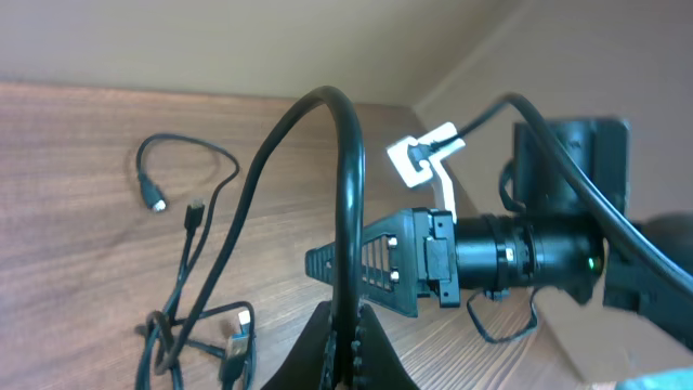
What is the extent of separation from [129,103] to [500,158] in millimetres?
751

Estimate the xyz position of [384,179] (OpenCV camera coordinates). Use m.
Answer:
(0.078, -0.034, 0.728)

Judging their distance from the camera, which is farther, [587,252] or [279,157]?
[279,157]

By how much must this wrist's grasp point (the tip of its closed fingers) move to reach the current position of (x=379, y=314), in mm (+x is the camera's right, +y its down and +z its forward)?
(51, 149, 447)

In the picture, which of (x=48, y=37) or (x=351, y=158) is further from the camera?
(x=48, y=37)

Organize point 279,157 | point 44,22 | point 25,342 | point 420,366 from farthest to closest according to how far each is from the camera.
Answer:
point 279,157, point 420,366, point 44,22, point 25,342

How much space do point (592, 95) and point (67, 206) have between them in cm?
87.3

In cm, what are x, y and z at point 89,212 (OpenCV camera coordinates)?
(-28.6, 1.9, 38.5)

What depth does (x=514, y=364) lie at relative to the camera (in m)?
0.66

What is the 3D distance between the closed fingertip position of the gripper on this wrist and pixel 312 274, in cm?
14.5

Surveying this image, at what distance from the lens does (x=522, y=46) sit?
0.77m

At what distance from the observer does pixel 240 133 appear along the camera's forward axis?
0.57 metres

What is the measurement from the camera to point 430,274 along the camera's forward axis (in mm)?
223

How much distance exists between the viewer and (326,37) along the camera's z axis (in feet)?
1.96

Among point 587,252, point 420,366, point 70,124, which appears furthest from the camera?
point 420,366

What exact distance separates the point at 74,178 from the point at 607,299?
512 mm

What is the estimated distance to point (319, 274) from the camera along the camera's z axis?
9.26 inches

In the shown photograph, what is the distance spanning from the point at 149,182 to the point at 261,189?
155mm

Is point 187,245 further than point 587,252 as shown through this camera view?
Yes

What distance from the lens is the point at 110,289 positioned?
360mm

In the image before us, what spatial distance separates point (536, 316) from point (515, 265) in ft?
2.20

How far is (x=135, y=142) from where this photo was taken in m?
0.46

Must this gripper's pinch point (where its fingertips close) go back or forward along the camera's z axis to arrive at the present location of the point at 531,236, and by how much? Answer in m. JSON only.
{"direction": "forward", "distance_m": 0.148}

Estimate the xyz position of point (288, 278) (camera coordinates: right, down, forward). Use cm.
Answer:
(-8.1, 11.4, 48.4)

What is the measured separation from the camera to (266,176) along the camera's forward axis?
1.823 feet

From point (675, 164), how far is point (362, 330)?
2.612 ft

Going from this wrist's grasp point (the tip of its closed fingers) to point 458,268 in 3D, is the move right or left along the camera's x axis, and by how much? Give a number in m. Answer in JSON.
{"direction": "right", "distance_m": 0.079}
